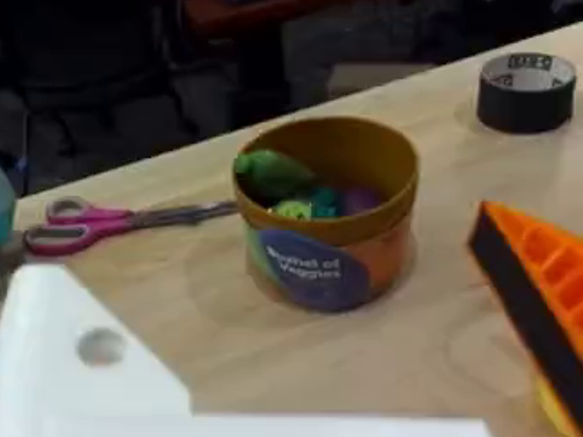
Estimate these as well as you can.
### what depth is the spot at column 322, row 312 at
52.2 cm

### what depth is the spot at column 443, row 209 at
61.0 cm

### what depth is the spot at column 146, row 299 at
54.3 cm

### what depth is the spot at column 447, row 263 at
55.7 cm

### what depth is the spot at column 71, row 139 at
245.9 cm

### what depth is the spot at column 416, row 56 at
281.6 cm

